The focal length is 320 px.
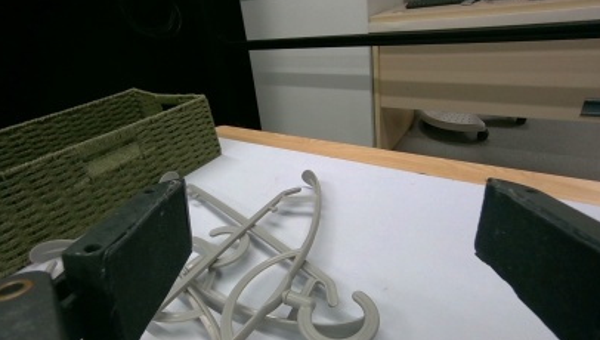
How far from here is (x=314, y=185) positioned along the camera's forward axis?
0.474m

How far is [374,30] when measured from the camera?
1.374 meters

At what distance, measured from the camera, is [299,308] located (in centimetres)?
28.6

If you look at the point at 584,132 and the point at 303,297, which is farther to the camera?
the point at 584,132

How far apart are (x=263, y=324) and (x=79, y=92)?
1.148m

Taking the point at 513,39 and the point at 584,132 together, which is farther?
the point at 584,132

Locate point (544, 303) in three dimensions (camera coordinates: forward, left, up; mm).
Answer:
(74, -57, -31)

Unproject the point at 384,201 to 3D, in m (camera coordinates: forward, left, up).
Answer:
(0.430, -0.114, -0.043)

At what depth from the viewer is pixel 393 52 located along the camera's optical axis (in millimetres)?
1424

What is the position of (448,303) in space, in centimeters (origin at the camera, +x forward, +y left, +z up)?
(28.5, -13.3, -12.0)

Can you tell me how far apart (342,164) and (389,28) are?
1.044 meters

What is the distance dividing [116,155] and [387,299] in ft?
1.432

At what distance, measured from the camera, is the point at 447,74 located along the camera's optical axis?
1.342 meters

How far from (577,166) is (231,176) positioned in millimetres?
1630

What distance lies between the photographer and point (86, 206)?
45.6 cm

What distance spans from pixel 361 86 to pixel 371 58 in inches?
5.55

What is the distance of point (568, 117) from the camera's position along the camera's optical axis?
1.180 meters

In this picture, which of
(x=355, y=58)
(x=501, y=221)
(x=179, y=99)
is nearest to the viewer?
(x=501, y=221)

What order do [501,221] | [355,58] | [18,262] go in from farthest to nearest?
1. [355,58]
2. [18,262]
3. [501,221]

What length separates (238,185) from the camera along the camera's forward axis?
0.523m

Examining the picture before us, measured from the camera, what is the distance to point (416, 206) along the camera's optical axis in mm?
412

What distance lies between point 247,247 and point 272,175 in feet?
0.621

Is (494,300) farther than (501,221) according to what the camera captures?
Yes
